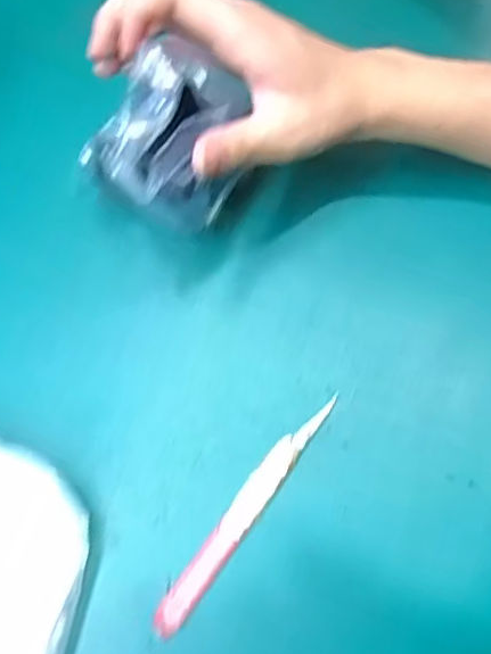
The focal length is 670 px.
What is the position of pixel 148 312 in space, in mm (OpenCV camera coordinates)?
(-55, -8, 384)

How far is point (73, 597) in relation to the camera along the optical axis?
33.3 centimetres

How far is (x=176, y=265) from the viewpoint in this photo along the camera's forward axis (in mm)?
394

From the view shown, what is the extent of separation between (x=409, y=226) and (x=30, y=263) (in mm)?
229

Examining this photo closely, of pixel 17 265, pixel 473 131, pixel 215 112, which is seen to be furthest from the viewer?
pixel 17 265

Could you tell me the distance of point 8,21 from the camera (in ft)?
1.626

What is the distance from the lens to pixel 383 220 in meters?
0.406

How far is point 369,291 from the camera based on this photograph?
0.394 metres

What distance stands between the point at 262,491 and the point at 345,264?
5.60 inches

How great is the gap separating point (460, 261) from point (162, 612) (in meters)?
0.260

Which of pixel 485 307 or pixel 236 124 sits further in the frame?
pixel 485 307

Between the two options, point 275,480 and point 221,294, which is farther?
point 221,294

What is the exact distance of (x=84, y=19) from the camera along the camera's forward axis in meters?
0.489

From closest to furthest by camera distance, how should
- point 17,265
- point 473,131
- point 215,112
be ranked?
point 215,112 < point 473,131 < point 17,265

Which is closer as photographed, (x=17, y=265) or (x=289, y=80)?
(x=289, y=80)

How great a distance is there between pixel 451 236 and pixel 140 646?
11.38 inches

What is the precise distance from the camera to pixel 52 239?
0.406 m

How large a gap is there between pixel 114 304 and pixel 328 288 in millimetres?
125

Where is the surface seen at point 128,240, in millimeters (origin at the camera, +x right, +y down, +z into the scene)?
(-69, -51, 396)

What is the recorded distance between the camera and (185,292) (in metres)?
0.389

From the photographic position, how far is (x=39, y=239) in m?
0.409

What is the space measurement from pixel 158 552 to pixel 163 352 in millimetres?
108

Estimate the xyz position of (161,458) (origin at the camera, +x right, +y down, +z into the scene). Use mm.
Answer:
(-46, 71, 360)
